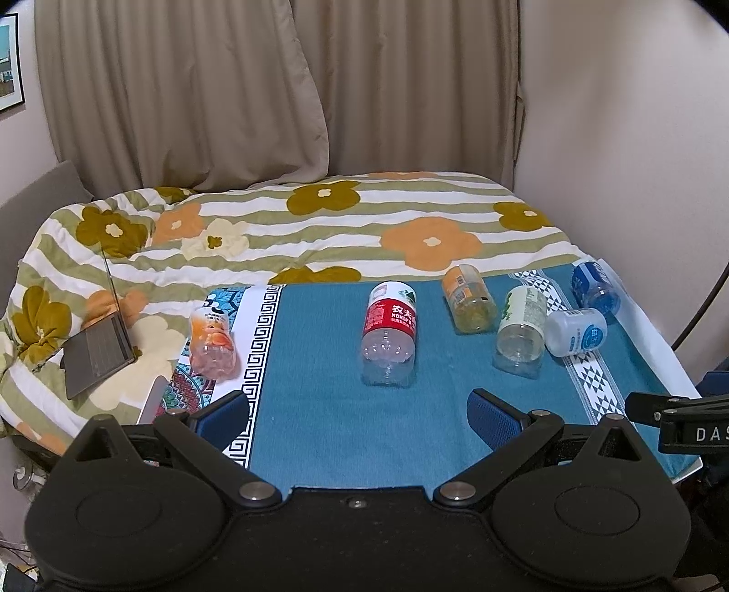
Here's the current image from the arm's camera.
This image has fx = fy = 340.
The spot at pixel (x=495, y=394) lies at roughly 358 millimeters from the camera.
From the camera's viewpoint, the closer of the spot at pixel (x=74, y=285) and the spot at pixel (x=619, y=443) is the spot at pixel (x=619, y=443).
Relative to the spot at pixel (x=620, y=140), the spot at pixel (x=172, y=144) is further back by 531 millimeters.
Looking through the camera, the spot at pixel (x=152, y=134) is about 1140 millimeters away.
